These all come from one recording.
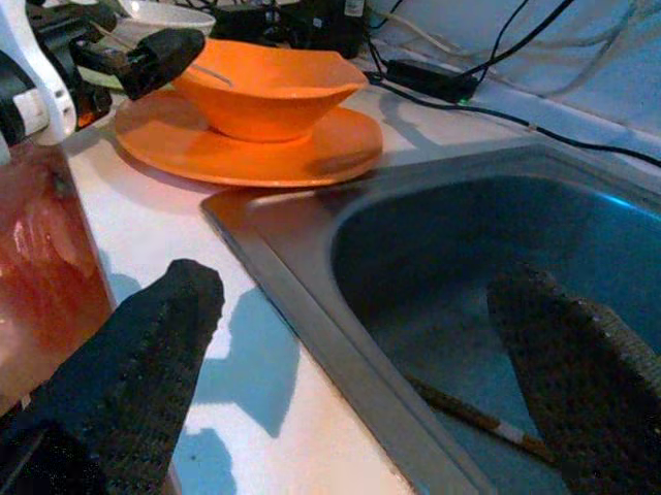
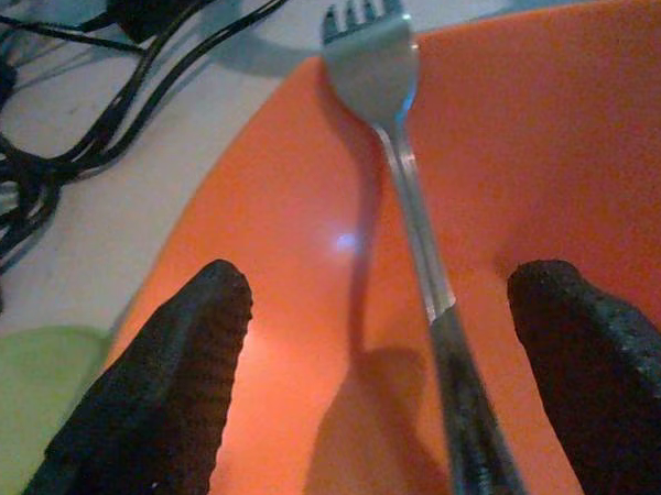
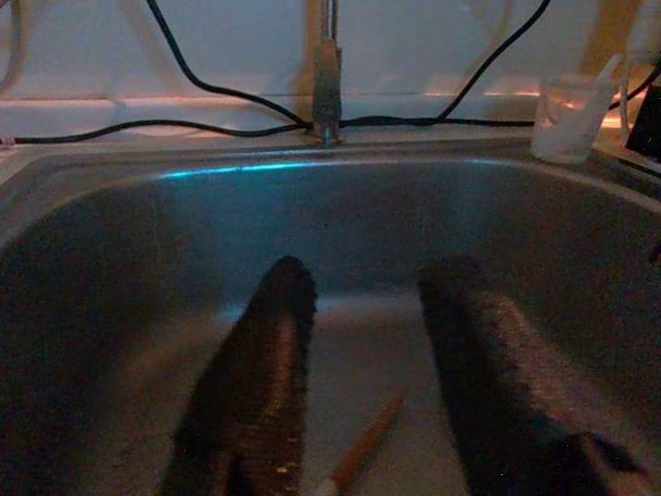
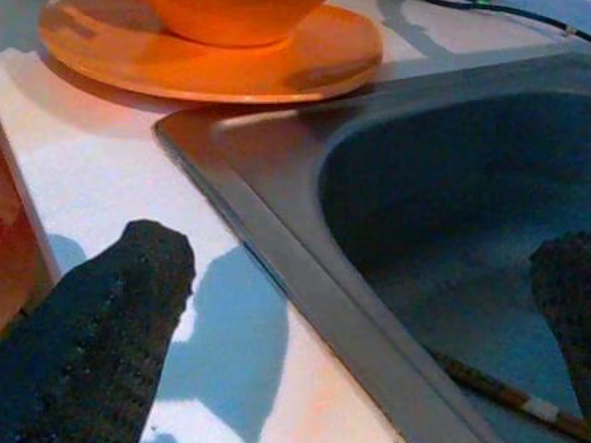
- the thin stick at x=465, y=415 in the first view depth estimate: 36.2 centimeters
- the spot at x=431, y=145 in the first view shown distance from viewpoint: 43.2 centimeters
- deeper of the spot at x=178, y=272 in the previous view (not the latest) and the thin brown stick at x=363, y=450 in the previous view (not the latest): the spot at x=178, y=272 in the previous view (not the latest)
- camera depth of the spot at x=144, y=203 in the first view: 25.9 centimeters
